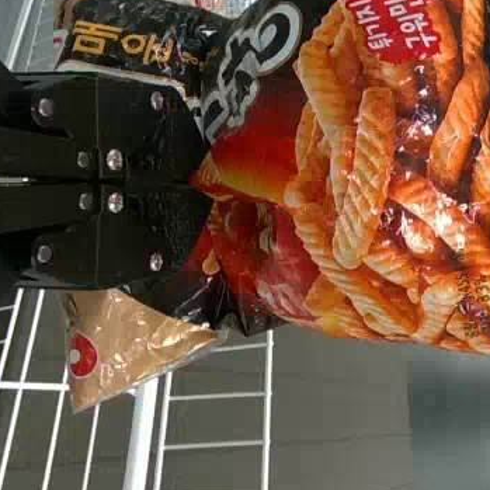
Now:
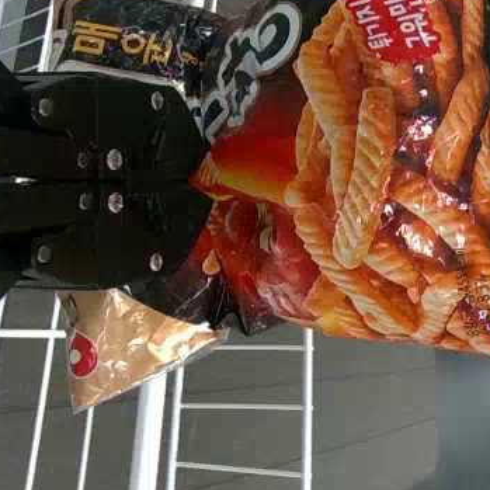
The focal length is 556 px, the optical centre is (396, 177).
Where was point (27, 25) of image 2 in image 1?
hidden
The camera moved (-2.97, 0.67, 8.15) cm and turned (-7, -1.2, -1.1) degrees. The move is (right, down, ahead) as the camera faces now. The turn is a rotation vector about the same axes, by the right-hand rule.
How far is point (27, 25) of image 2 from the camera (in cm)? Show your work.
Match in image 1: hidden, so can't triangulate
Estimated depth ≈ 45.1 cm
